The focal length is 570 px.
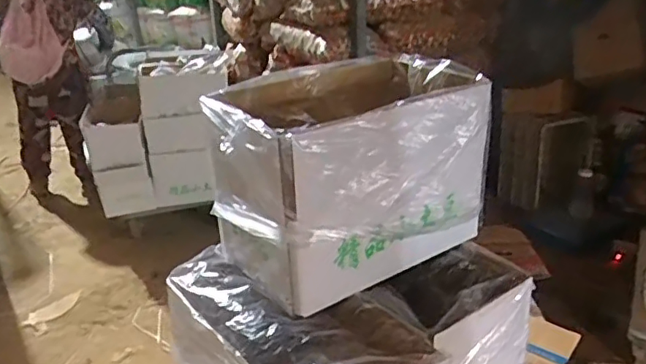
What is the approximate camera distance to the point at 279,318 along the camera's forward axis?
0.844m

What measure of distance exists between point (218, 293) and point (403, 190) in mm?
337

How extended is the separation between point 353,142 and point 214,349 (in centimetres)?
35.3

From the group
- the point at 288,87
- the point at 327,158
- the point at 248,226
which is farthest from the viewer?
the point at 288,87

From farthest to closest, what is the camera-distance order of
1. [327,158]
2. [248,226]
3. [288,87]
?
[288,87]
[248,226]
[327,158]

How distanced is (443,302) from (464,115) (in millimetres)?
350

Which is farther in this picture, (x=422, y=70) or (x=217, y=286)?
(x=422, y=70)

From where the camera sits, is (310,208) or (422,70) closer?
(310,208)

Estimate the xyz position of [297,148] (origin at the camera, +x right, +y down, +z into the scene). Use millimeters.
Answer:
(-35, -45, 770)

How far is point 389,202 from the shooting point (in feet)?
2.980

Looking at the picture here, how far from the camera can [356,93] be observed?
1071 mm

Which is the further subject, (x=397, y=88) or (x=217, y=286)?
(x=397, y=88)

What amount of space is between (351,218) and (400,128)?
0.506 ft

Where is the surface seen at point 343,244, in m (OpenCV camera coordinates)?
(0.030, 0.095, 0.864)

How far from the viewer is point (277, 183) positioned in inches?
30.90

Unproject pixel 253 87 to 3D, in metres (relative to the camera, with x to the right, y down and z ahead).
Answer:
(-0.121, -0.166, 1.001)

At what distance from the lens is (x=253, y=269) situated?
39.40 inches

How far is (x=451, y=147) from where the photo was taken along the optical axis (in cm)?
94.9

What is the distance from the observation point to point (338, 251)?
0.875 meters

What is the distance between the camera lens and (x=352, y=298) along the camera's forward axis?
3.018ft

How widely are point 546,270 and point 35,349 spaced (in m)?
2.151

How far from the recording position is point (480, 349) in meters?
0.908

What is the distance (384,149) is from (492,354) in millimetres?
384
